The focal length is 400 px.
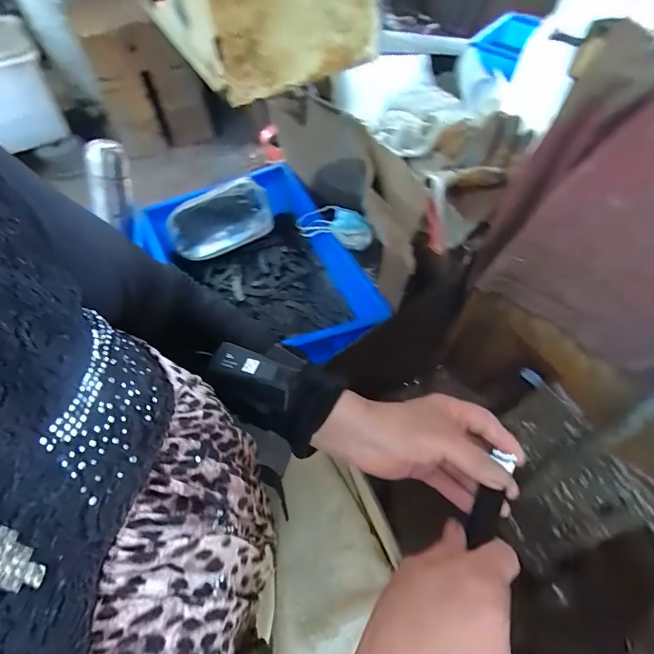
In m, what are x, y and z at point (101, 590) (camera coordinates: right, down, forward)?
(-0.089, 0.104, 0.158)

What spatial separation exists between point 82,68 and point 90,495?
7.305ft

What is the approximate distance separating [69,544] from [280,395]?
0.153 m

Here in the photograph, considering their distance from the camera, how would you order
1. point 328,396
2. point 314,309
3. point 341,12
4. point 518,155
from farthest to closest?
point 314,309 → point 518,155 → point 341,12 → point 328,396

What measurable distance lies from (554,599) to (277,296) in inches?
22.90

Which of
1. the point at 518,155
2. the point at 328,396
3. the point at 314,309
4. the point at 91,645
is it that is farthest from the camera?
the point at 314,309

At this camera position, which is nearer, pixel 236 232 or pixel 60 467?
pixel 60 467

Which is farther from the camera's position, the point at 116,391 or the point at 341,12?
the point at 341,12

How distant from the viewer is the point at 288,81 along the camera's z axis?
0.425 meters

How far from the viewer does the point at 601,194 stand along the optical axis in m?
0.364

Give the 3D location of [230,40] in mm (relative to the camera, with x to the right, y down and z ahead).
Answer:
(-89, -264, 369)

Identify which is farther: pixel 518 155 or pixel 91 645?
pixel 518 155

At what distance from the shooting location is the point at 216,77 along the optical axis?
0.430 m

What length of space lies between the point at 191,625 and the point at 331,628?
35.0cm

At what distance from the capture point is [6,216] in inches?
7.27

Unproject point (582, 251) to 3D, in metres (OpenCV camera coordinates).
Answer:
(0.236, -0.070, 0.369)

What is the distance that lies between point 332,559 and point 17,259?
1.456ft

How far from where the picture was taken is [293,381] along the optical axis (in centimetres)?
28.8

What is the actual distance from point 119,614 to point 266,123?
6.187ft

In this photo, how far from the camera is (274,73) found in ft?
1.377

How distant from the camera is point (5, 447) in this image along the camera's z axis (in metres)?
0.152

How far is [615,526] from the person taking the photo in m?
0.408

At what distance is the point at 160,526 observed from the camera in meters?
0.181
